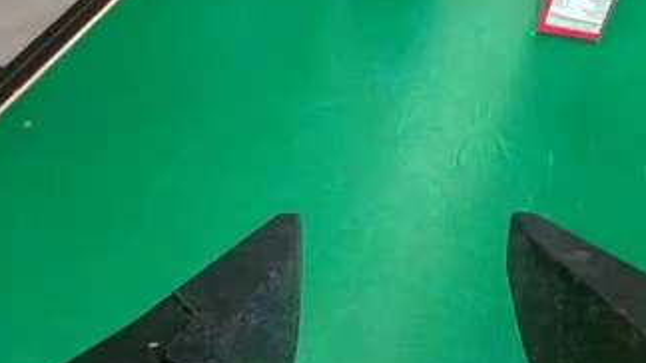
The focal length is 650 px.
the point at (10, 12) depth estimate (mm):
1640
depth of the point at (343, 38) (mm):
429
the point at (349, 198) range from camera (mm):
354
